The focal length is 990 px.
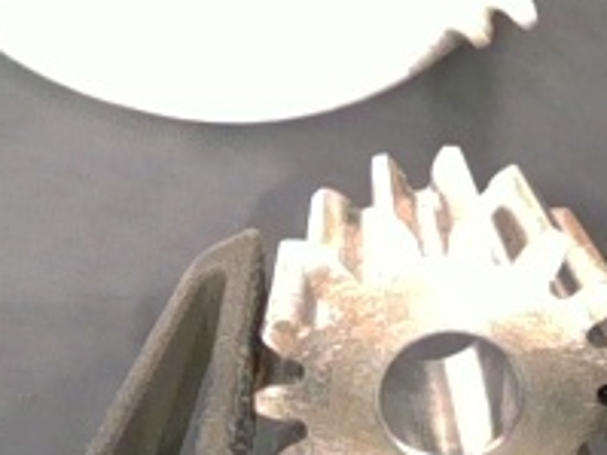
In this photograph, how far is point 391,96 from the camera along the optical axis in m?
0.198

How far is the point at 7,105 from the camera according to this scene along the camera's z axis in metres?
0.207

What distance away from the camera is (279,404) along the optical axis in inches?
4.12

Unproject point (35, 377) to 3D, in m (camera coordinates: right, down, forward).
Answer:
(-0.058, 0.033, 0.216)

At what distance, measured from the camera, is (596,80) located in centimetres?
19.3

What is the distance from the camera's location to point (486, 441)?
4.24 inches

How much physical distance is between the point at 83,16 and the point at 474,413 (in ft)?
0.397

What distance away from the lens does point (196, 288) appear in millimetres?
107

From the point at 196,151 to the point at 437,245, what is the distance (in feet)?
0.367

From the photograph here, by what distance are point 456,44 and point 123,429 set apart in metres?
0.126

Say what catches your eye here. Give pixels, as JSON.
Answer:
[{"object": "smaller gear", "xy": [440, 386]}]

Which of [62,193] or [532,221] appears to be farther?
[62,193]

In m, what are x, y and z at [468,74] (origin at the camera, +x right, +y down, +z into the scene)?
(0.032, -0.029, 0.196)

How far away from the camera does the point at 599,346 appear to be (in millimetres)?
100

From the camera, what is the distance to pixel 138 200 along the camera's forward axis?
207mm

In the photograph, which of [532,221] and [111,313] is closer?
[532,221]

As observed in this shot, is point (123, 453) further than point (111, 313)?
No
